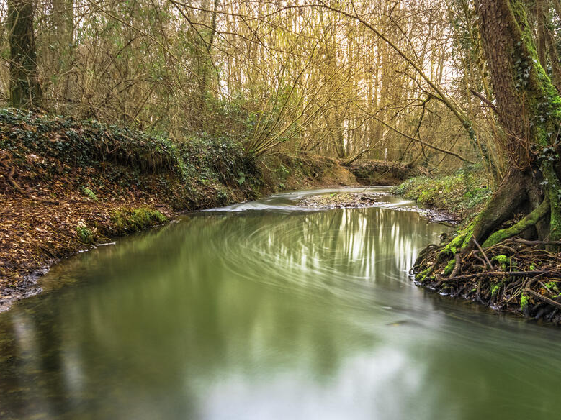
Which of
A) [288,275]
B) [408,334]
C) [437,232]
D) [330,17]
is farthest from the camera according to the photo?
[330,17]

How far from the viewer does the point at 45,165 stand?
10393 mm

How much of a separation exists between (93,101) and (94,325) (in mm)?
9179

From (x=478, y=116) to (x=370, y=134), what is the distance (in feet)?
65.5

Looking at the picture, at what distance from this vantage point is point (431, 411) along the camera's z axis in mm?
3024

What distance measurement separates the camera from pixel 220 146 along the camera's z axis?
1735cm

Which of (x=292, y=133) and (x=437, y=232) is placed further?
(x=292, y=133)

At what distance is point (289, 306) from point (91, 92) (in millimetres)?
9580

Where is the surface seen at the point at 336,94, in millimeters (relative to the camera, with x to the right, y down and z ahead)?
(2161, -4376, 15698)

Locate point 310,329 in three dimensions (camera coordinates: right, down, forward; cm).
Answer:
(35, 133, 466)

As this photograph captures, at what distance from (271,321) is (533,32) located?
5616mm

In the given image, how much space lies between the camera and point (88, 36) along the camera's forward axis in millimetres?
11831

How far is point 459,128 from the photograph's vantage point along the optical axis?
10281mm

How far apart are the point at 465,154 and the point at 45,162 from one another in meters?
16.8

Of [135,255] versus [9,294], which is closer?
[9,294]

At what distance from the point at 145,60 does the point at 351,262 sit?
9820 millimetres

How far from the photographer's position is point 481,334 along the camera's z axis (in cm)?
410

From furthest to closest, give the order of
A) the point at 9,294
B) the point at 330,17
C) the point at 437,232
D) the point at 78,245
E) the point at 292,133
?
the point at 292,133 → the point at 330,17 → the point at 437,232 → the point at 78,245 → the point at 9,294

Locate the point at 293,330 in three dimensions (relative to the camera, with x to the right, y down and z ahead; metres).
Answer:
(0.16, 1.33, 4.62)

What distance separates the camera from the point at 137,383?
3504 millimetres

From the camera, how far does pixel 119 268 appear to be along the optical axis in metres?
7.13

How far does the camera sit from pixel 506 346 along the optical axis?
380 cm

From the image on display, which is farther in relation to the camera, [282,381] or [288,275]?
[288,275]
